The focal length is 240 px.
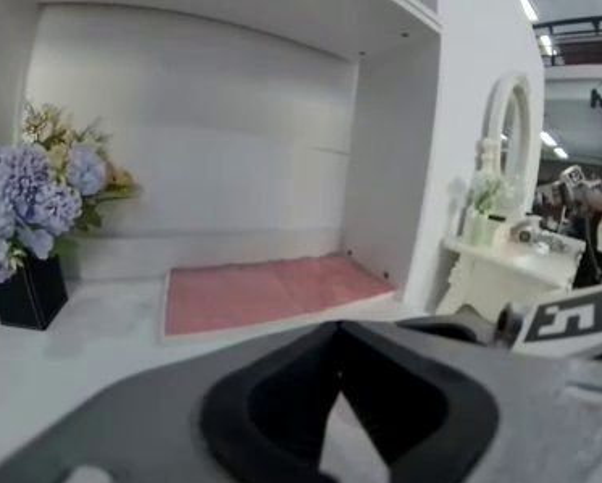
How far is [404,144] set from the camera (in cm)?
40.0

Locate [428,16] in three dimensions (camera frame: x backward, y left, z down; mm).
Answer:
(-261, -202, -359)

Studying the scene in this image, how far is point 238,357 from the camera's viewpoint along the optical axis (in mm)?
83

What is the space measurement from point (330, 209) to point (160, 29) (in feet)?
1.73

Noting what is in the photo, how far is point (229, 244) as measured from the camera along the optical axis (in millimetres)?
504

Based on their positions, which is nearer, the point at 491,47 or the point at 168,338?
the point at 168,338

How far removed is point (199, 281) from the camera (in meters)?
0.43

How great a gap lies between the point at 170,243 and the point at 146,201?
3.58 inches

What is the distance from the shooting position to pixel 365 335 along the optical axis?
0.10 meters

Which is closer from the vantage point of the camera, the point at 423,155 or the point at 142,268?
the point at 423,155

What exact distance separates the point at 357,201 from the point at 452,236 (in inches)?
23.22

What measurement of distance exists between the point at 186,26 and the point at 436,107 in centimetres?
48.0

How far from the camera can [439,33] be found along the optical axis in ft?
0.92

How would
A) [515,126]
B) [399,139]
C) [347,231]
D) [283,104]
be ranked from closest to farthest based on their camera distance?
[399,139]
[283,104]
[347,231]
[515,126]

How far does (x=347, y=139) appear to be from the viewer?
0.56 meters

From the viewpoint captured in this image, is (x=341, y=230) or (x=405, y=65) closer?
(x=405, y=65)

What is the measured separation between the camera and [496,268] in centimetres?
71.0

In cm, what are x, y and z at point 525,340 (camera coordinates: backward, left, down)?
(-11.6, -13.9, 6.9)

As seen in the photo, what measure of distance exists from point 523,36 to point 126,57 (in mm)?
2042

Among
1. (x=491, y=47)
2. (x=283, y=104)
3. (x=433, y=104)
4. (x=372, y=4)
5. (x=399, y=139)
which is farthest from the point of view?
(x=491, y=47)

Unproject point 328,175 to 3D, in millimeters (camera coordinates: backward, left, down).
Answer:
(-566, -65, -159)

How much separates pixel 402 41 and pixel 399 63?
0.05 m

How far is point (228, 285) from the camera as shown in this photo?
435 mm
